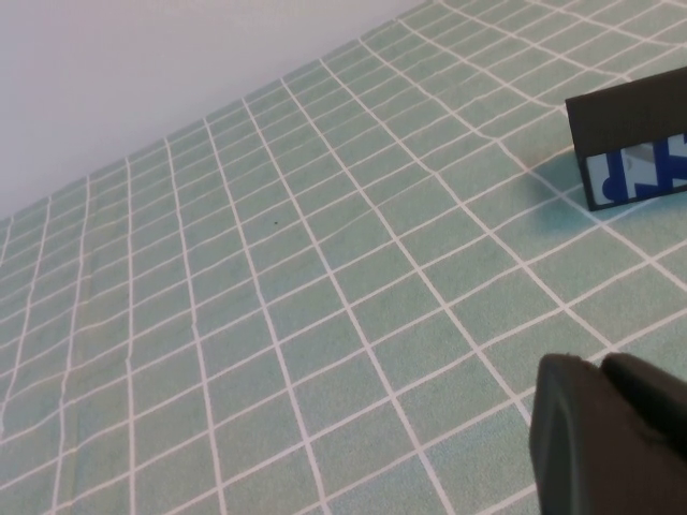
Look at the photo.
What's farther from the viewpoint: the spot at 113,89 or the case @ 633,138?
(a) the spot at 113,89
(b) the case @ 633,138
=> (a)
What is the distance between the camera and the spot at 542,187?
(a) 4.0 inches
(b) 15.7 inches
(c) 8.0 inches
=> (b)
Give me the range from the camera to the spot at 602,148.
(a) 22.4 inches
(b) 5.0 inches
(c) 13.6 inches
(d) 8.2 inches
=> (c)
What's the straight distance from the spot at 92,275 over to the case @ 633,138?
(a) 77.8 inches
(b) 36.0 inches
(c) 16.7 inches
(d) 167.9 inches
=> (c)
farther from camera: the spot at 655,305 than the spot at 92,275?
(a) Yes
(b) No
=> (b)
